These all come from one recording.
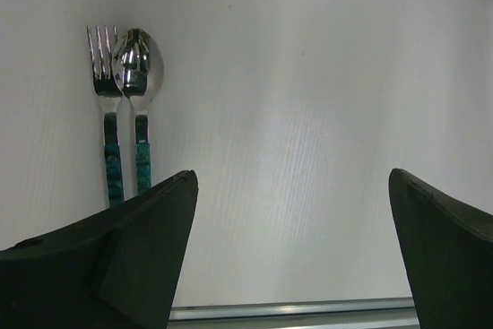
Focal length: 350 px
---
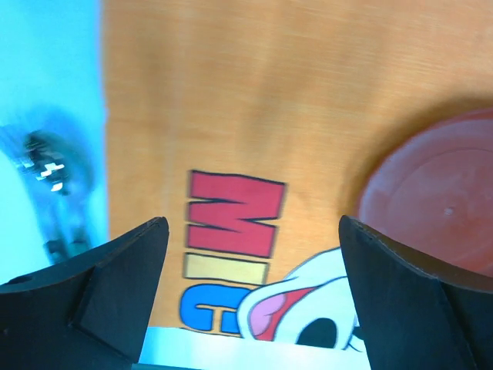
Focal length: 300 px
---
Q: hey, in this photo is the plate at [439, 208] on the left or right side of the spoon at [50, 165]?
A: right
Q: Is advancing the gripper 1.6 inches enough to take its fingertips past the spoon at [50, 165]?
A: no
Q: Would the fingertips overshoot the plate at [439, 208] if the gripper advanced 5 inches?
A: yes
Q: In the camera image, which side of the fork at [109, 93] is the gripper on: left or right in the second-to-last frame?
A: right
